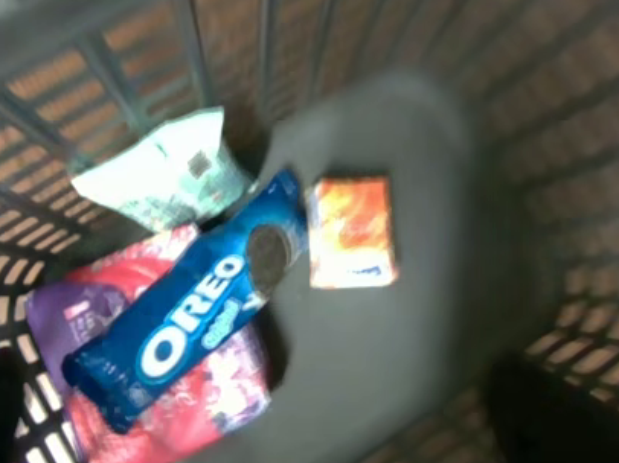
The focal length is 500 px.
If the pale green packet located at (x=173, y=182) and the small orange packet located at (x=351, y=244) were packed in a box in reverse order from how the photo shows them, which side would the pale green packet located at (x=173, y=182) be on, right or left? Right.
Which horizontal direction in the image must a gripper holding the small orange packet located at (x=351, y=244) go to deliver it to the Oreo pack located at (x=203, y=300), right or left? Left.
